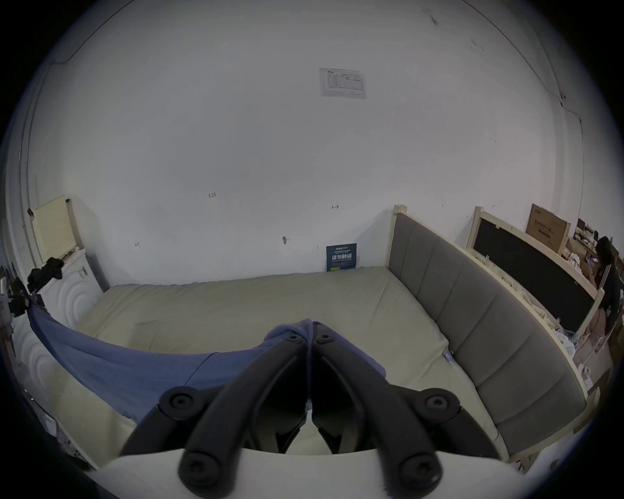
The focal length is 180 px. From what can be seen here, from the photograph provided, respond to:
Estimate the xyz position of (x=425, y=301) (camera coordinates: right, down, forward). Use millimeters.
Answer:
(507, 231, 706)

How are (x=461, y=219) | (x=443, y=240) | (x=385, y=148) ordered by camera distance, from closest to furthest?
1. (x=443, y=240)
2. (x=385, y=148)
3. (x=461, y=219)

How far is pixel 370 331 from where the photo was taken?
0.611 meters

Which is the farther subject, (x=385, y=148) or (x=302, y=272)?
(x=302, y=272)

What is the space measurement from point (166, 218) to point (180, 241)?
6.05 inches

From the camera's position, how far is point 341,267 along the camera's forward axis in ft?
3.317

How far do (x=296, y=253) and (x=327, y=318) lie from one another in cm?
39.6

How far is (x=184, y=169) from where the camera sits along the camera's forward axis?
0.710 metres

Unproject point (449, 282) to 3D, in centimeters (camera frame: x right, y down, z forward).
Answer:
(52.1, 12.1, 56.6)

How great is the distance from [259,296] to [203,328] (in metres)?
0.292

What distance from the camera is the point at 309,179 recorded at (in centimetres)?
78.8

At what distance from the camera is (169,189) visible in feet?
2.439

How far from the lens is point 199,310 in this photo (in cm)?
73.4

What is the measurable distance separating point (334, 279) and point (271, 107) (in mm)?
856

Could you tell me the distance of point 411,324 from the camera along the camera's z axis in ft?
1.956

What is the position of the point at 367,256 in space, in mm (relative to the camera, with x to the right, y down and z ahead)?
(305, 36, 995)

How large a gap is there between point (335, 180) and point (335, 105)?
347 millimetres

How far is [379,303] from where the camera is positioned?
0.728 m

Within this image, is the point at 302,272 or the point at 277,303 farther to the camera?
the point at 302,272

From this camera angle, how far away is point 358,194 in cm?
83.1

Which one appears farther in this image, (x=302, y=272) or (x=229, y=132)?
(x=302, y=272)

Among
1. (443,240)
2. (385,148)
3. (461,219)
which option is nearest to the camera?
(443,240)

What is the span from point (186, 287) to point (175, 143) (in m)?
0.775
